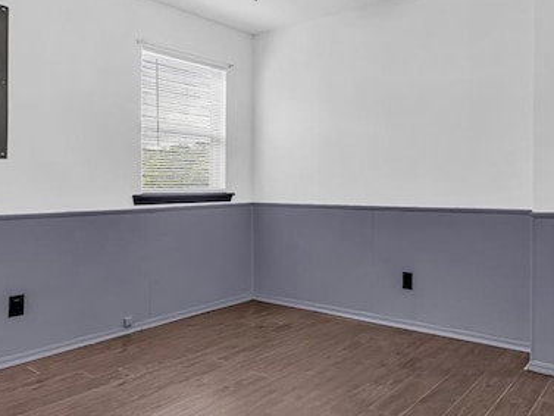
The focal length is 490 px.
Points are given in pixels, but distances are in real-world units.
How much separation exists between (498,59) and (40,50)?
3.00 meters

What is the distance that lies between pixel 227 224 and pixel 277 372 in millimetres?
1862

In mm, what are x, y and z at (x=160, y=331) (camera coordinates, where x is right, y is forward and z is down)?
(-851, 3872, 925)

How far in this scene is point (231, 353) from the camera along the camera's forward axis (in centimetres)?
329

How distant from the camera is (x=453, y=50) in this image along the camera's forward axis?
3.39 metres

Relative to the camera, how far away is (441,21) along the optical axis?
11.3 ft

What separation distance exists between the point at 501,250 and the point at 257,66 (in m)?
2.81

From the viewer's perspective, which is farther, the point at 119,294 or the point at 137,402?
the point at 119,294

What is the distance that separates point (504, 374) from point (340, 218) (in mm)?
1828

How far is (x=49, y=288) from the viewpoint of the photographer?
11.3 ft

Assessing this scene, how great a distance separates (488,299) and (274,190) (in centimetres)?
217

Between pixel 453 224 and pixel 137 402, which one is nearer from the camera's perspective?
pixel 137 402

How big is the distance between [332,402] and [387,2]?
9.59 feet

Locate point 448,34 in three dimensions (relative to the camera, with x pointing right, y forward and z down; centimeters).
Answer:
(124, 341, -125)

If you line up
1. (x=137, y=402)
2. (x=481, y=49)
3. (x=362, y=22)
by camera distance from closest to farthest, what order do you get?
(x=137, y=402), (x=481, y=49), (x=362, y=22)

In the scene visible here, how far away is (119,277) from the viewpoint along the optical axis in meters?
3.81

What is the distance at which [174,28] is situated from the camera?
4.10 metres

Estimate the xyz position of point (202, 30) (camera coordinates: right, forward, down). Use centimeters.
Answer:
(-62, 430, -151)

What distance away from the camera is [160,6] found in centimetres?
400

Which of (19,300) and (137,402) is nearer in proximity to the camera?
(137,402)

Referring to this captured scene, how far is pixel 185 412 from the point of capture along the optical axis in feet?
8.14

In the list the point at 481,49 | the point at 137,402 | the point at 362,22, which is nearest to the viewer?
the point at 137,402

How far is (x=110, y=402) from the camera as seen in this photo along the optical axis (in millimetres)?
2638
